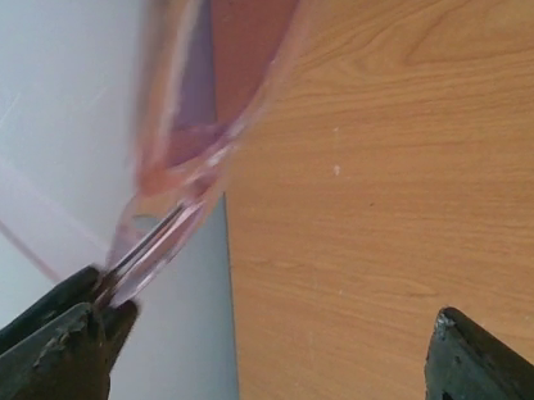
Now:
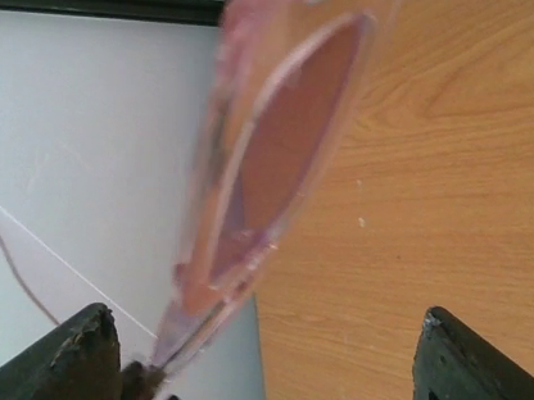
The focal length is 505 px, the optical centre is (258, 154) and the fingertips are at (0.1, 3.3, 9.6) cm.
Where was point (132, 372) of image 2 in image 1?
[87, 276]
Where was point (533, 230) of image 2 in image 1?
[505, 177]
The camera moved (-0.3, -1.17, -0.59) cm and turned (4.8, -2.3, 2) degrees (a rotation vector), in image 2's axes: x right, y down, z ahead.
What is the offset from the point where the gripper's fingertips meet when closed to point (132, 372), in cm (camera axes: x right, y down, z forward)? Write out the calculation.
In image 1: (87, 276)
Lens distortion: small
Corrected for the turn = (87, 276) rotated by (-4.8, 2.3, -2) degrees = (111, 326)
Shift in y = 326 - 372 = -46 px
Pixels from centre = 326 - 154 = 172 px
Depth = (focal length * move down - pixels from centre * move ahead) / shift = (505 * (-1.17) - 172 * (-0.59)) / (-46) = (-590.85 - (-101.48)) / (-46) = -489.37 / (-46) = 10.6 cm
Right of the camera = (x - centre x) * depth / focal length = (132 - 258) * 10.6 / 505 = -2.6 cm
Down from the camera = (y - centre y) * depth / focal length = (372 - 154) * 10.6 / 505 = 4.6 cm
From the fingertips = (right, down, depth) - fingertips = (-2.6, 4.6, 10.6) - (0.1, 3.3, 9.6) = (-2.7, 1.3, 1.0) cm
Would the fingertips close on that exact spot? maybe
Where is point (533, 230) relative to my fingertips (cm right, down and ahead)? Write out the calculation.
In image 1: (505, 177)
Lens distortion: small
Corrected for the turn = (505, 177) rotated by (-4.8, 2.3, -2) degrees = (534, 211)
Shift in y = 211 - 230 = -19 px
Pixels from centre = 211 - 154 = 57 px
Depth = (focal length * move down - pixels from centre * move ahead) / shift = (505 * (-1.17) - 57 * (-0.59)) / (-19) = (-590.85 - (-33.63)) / (-19) = -557.22 / (-19) = 29.3 cm
Right of the camera ≈ 16.1 cm
Down from the camera ≈ 4.5 cm
From the fingertips = (right, down, depth) - fingertips = (16.1, 4.5, 29.3) - (0.1, 3.3, 9.6) = (16.0, 1.2, 19.7) cm
Would the fingertips close on that exact spot? no
